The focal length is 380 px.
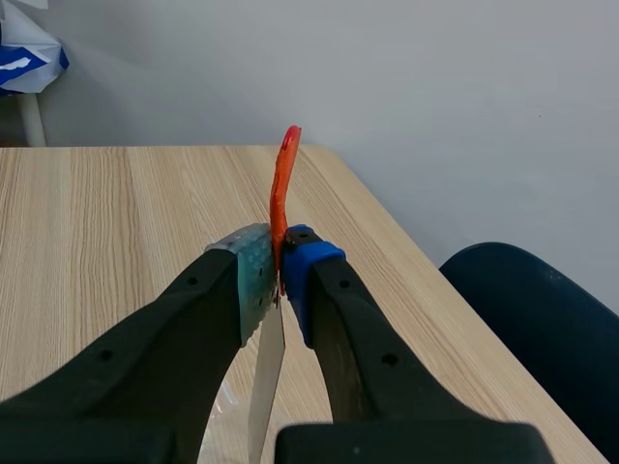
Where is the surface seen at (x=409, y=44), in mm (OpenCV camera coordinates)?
(163, -321, 651)

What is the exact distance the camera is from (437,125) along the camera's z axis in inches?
28.40

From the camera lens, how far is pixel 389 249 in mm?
581

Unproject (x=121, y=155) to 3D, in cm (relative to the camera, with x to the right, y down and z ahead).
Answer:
(-31.7, -12.2, 61.3)

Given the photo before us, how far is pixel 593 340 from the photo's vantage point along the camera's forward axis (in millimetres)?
453

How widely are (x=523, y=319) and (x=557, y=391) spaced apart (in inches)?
3.63

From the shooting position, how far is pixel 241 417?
341 millimetres

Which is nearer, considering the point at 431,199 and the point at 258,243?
the point at 258,243

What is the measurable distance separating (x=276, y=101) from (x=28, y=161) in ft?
1.41

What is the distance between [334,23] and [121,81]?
0.46 meters

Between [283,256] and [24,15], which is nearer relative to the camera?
[283,256]

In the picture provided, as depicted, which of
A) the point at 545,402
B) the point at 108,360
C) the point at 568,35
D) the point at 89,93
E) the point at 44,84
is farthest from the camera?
the point at 89,93

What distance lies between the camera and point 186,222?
0.53 metres

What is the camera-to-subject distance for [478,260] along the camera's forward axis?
0.55 m

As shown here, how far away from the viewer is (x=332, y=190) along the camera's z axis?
26.53 inches

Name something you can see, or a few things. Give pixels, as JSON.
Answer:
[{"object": "strip", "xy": [266, 387]}]

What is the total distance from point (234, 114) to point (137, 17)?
24.4 centimetres

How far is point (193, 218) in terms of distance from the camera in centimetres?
53.5
